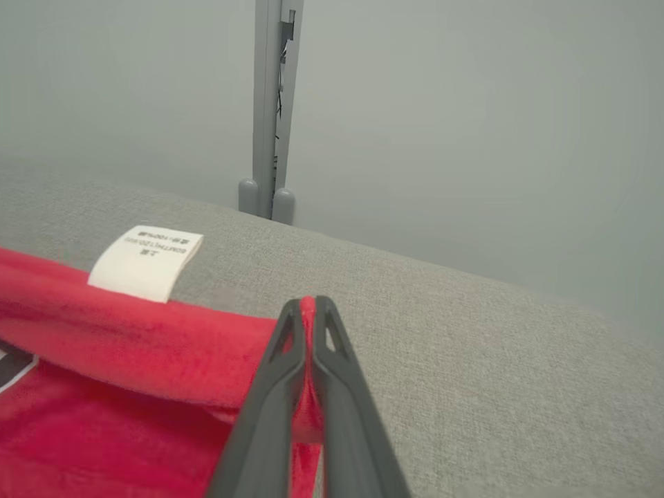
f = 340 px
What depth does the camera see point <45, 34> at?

0.553 metres

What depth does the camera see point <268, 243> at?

0.288 metres

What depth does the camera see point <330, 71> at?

0.510 metres

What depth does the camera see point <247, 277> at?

0.241 metres

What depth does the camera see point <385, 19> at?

0.463 metres

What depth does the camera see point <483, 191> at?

0.554 metres

